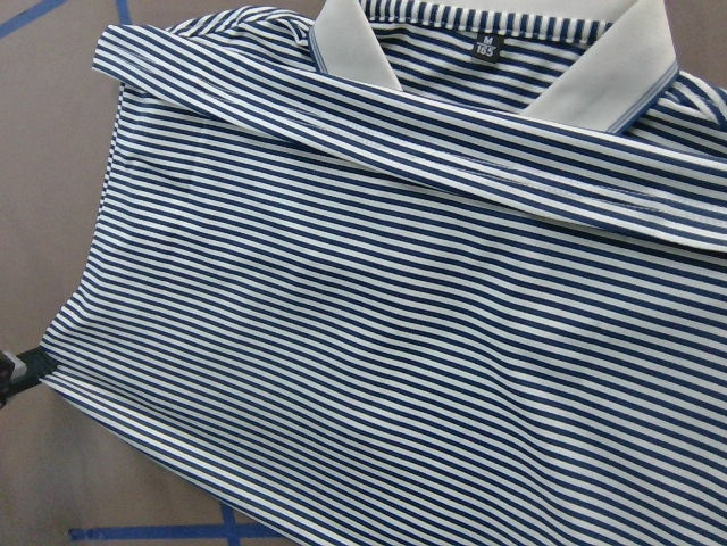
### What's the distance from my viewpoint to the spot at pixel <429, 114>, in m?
0.283 m

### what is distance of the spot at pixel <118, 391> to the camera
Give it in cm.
38.5 cm

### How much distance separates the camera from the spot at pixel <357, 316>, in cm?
31.1 cm

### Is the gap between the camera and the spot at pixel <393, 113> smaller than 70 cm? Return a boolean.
true

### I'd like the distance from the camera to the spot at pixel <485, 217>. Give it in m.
0.279 m

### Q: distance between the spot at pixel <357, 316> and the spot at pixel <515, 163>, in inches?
4.8 in

